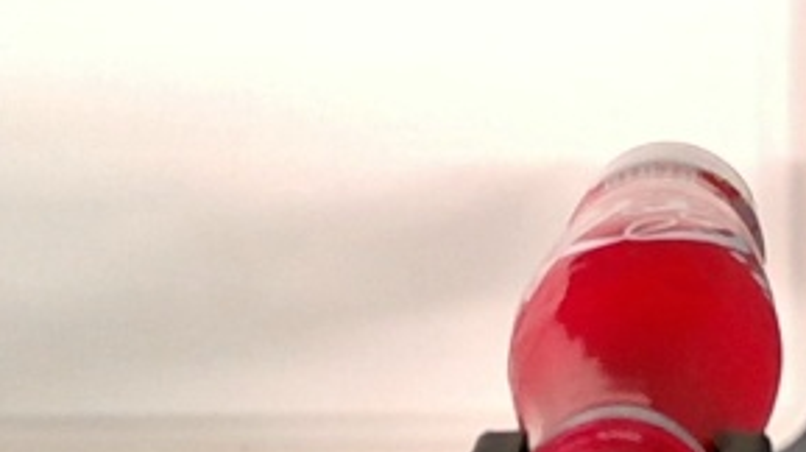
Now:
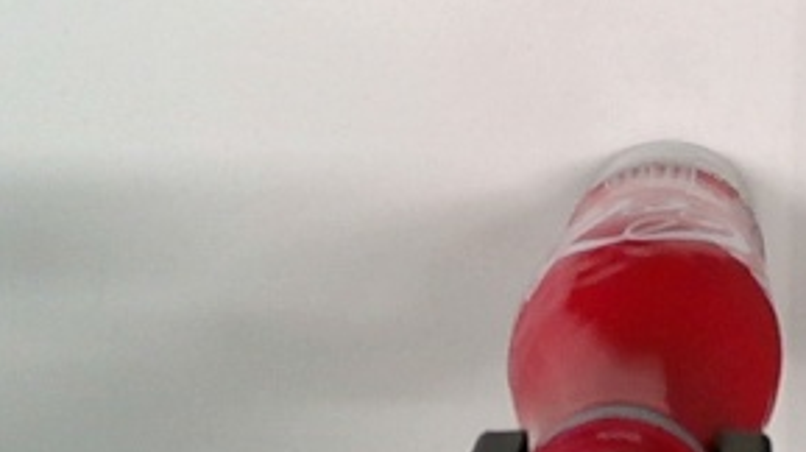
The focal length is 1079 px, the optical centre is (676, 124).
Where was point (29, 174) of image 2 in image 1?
[177, 74]
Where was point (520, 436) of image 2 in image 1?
on the gripper
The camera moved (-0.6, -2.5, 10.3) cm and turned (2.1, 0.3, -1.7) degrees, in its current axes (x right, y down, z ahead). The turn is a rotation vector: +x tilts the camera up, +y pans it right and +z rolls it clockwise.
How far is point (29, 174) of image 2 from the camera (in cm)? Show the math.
Match in image 1: (177, 74)
Lens distortion: small
With the camera's turn undone = (177, 74) rotated by (-2.1, -0.3, 1.7) degrees = (172, 99)
Shift in x = 172 - 29 = 143 px
Pixels from centre = 172 - 676 = -504 px
Depth = (focal length × move right - pixels from centre × move ahead) / shift = (1079 × (-0.6) - (-504) × 10.3) / 143 = (-647.4 - (-5191.2)) / 143 = 4543.8 / 143 = 31.8 cm
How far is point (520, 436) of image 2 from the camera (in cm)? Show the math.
Match in image 1: it moves with the camera, so can't triangulate
Depth ≈ 14.8 cm
